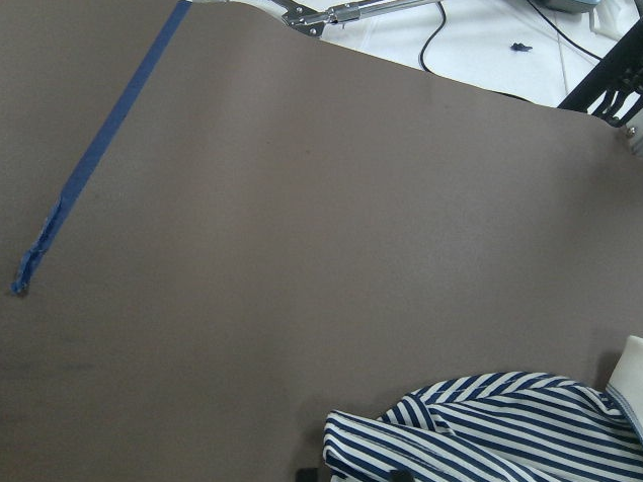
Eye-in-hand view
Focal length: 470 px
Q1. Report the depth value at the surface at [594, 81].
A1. Its depth is about 45.2 cm.

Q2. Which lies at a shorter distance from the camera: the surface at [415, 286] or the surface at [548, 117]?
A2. The surface at [415, 286] is the nearer one.

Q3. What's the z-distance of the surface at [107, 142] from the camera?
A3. About 28.4 cm.

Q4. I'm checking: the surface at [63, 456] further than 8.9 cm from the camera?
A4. Yes

